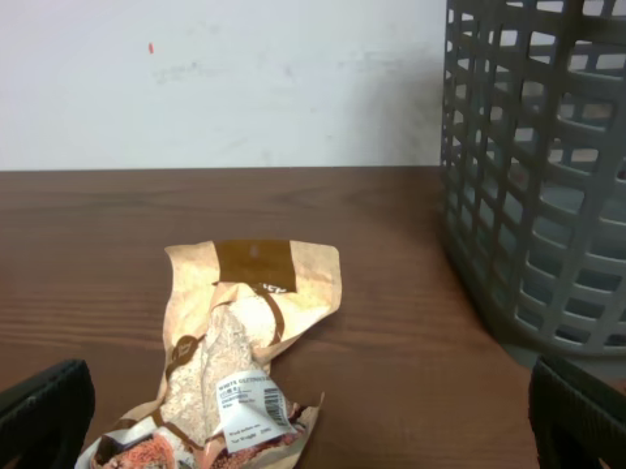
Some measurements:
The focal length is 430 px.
Q1. Where along the depth axis is pixel [515, 244], counting from the camera?
A. 29.4 centimeters B. 16.8 centimeters C. 9.6 centimeters D. 5.5 centimeters
A1. A.

Q2. Pixel [52, 416] vs pixel [65, 151], which is nearer the lens?
A. pixel [65, 151] B. pixel [52, 416]
A2. B.

Q3. how far is pixel [140, 215] from pixel [290, 22] in real life
A. 15.9 centimeters B. 8.4 centimeters C. 30.2 centimeters D. 4.4 centimeters
A3. C.

Q4. Pixel [515, 244] and pixel [65, 151]: distance?
A. 61.3 centimeters B. 22.6 centimeters C. 100.9 centimeters D. 37.2 centimeters
A4. A.

Q5. From this vantage point, how far off is pixel [140, 215]?
A. 50.5 centimeters B. 91.6 centimeters
A5. A.

